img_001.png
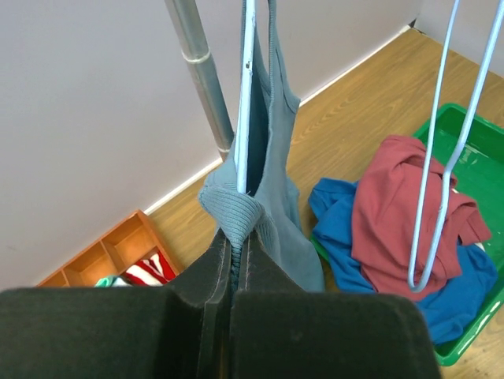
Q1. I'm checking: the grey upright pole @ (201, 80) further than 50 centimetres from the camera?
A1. no

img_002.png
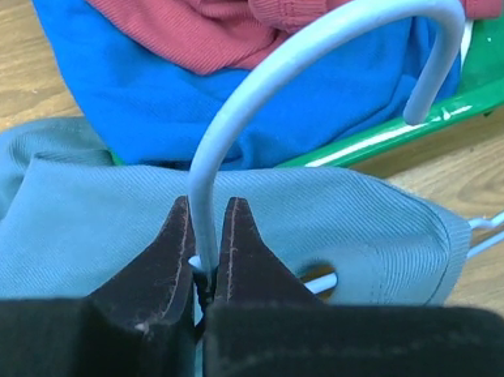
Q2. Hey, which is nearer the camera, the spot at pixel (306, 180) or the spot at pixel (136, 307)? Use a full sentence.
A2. In the comparison between the spot at pixel (306, 180) and the spot at pixel (136, 307), the closer to the camera is the spot at pixel (136, 307).

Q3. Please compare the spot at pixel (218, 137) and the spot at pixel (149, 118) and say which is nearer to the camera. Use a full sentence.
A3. The spot at pixel (218, 137) and the spot at pixel (149, 118) differ in depth, and the closer of them is the spot at pixel (218, 137).

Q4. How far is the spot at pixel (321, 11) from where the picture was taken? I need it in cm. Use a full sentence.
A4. The distance from the camera to the spot at pixel (321, 11) is 21.7 centimetres.

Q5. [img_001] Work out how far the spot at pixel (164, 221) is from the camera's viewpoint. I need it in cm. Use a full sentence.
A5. The z-distance from the camera to the spot at pixel (164, 221) is 61.7 centimetres.

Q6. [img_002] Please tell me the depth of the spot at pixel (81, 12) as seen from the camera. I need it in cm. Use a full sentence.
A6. The image puts the spot at pixel (81, 12) at a depth of 23.7 centimetres.

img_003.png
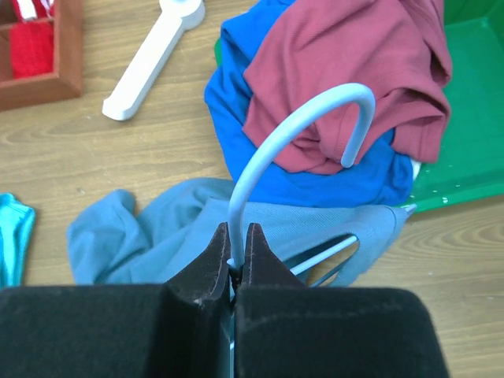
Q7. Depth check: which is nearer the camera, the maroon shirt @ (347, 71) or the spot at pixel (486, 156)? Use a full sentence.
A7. Between the maroon shirt @ (347, 71) and the spot at pixel (486, 156), the lens is nearest to the maroon shirt @ (347, 71).

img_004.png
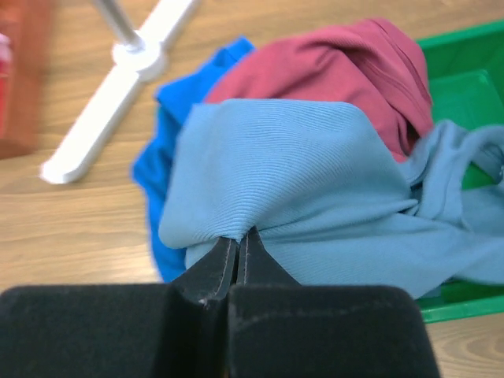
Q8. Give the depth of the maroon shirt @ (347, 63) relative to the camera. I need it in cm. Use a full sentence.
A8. The image puts the maroon shirt @ (347, 63) at a depth of 24.3 centimetres.

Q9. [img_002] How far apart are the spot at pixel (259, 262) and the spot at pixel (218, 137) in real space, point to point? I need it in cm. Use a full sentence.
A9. Measured in 3D, the distance from the spot at pixel (259, 262) to the spot at pixel (218, 137) is 2.7 centimetres.

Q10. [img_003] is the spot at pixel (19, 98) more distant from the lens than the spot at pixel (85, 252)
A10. yes

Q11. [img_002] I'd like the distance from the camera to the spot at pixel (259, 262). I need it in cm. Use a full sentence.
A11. From the lens, the spot at pixel (259, 262) is about 9.8 centimetres away.

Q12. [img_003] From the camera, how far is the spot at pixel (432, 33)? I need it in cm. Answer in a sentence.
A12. The camera's distance to the spot at pixel (432, 33) comes out to 32.9 centimetres.

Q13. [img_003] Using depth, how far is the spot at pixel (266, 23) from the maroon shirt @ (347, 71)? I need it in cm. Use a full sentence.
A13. The distance separating the spot at pixel (266, 23) and the maroon shirt @ (347, 71) is roughly 10.3 centimetres.

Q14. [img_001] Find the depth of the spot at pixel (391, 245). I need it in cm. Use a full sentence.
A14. The scene depth at the spot at pixel (391, 245) is 43.4 centimetres.

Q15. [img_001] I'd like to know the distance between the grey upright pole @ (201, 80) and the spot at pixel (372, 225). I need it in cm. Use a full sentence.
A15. The direct distance between the grey upright pole @ (201, 80) and the spot at pixel (372, 225) works out to 31.1 centimetres.

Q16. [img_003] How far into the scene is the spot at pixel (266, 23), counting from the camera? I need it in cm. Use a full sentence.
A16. The distance between the lens and the spot at pixel (266, 23) is 32.2 centimetres.

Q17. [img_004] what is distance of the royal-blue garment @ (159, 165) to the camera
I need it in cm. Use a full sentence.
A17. From where the picture was taken, the royal-blue garment @ (159, 165) is about 27.0 centimetres away.

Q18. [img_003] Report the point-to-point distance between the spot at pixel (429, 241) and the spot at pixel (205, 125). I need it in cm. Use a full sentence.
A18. The segment joining the spot at pixel (429, 241) and the spot at pixel (205, 125) has a length of 30.1 centimetres.

